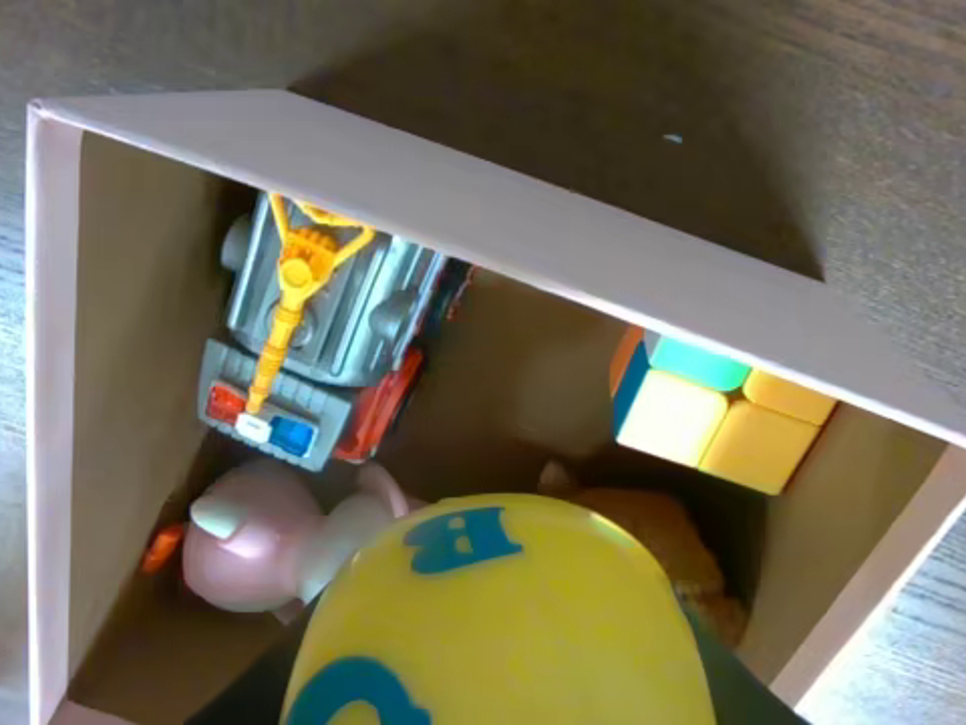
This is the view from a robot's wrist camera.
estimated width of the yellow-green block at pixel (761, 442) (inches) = 0.9
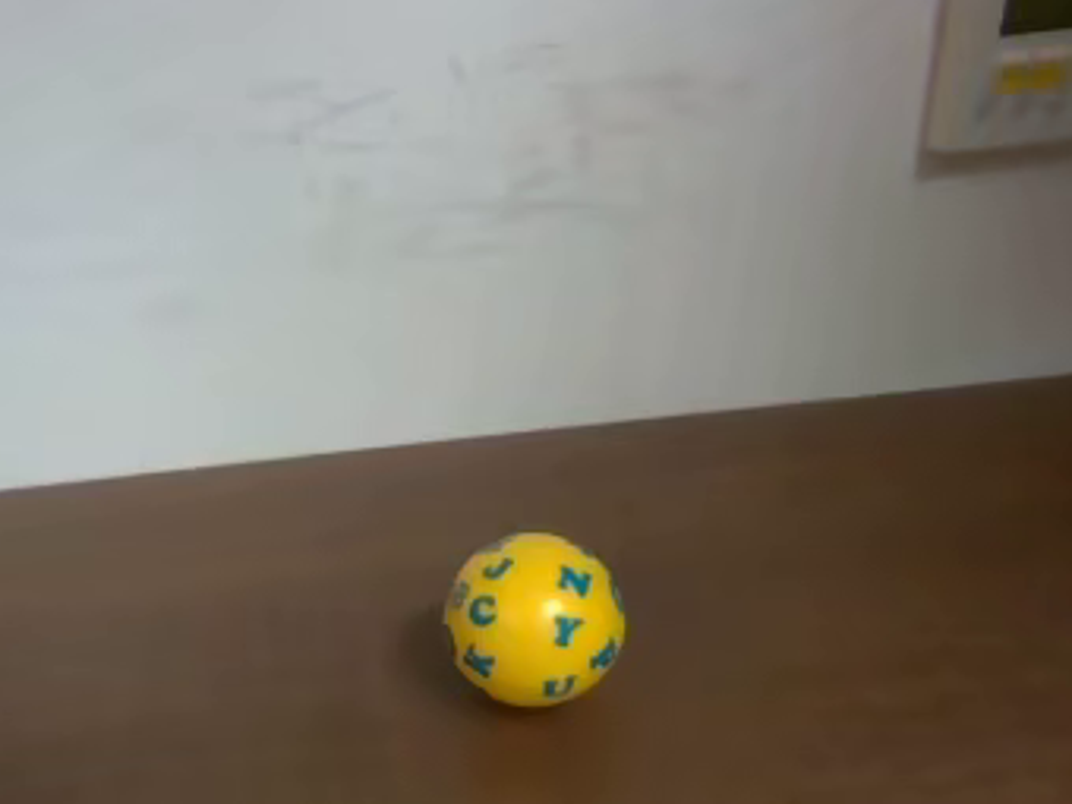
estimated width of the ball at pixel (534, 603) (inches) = 2.5
